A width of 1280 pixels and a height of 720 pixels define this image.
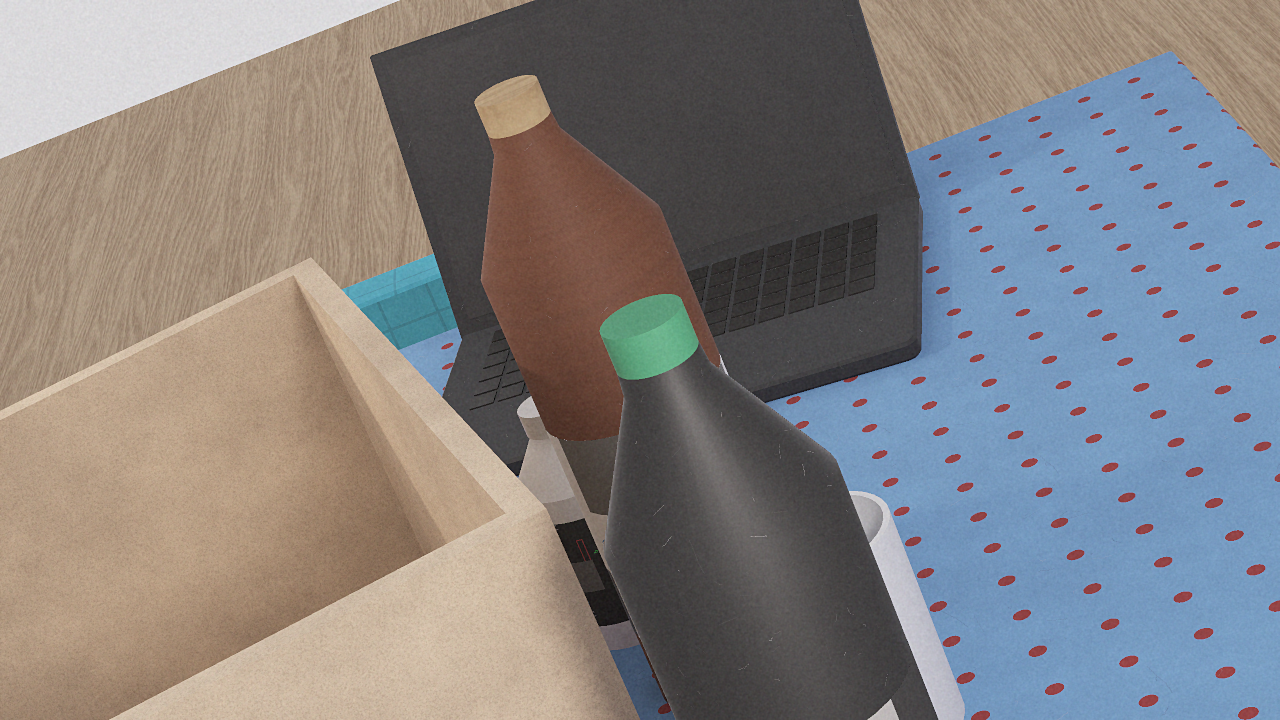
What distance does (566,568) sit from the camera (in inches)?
41.51

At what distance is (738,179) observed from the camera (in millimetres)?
1763

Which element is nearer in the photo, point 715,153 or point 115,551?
point 115,551

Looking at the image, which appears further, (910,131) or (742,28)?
(910,131)

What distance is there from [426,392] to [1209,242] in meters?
0.558

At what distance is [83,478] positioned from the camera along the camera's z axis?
1.384m

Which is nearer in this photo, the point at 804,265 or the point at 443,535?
the point at 443,535

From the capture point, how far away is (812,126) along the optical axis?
1.748 m

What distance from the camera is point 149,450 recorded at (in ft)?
4.566

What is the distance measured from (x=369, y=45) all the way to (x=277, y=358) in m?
4.045

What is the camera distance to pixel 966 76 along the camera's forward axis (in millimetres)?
4016

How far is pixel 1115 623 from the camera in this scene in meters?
1.245

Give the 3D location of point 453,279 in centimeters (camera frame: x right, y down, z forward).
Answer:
(-12.3, -5.3, 181.2)

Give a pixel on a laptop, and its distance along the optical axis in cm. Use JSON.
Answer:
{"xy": [722, 161], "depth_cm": 176.3}

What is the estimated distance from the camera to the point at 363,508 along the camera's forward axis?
1439mm

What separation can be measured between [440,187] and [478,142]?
4.0cm

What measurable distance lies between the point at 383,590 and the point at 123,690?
0.432 metres

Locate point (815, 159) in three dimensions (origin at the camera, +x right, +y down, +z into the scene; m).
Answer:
(0.112, -0.128, 1.751)
